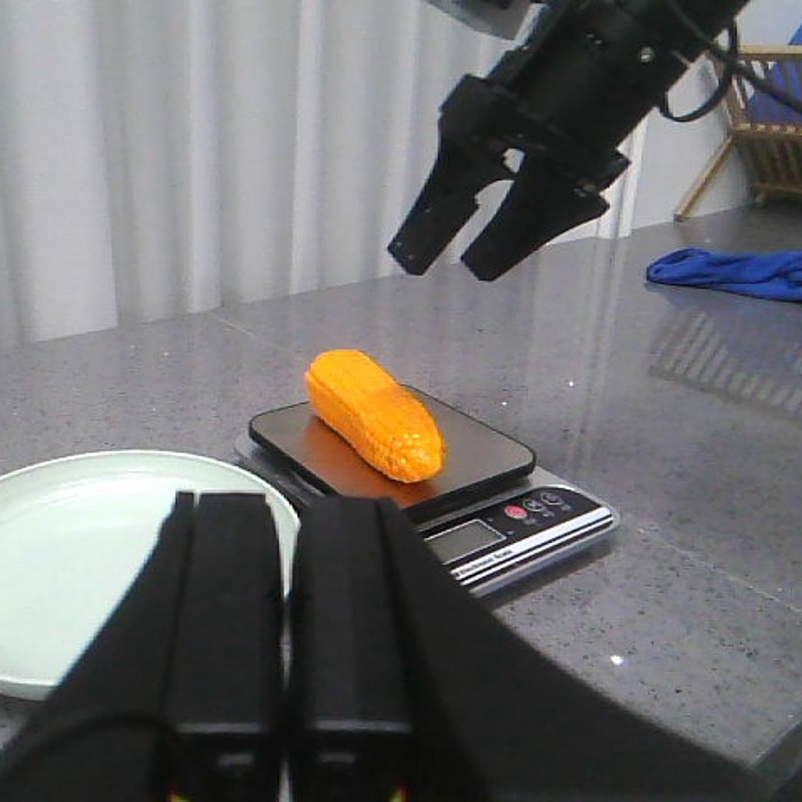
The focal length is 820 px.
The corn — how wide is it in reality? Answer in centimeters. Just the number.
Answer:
4.5
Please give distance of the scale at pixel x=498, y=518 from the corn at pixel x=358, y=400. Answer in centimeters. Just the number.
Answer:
10.2
